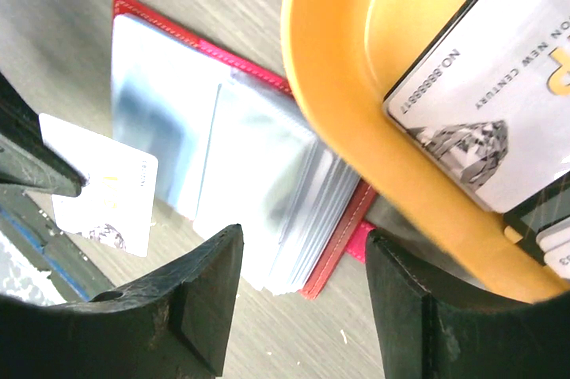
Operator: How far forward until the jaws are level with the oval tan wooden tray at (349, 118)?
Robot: About 8 mm.
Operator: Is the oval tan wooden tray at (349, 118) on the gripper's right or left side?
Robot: Right.
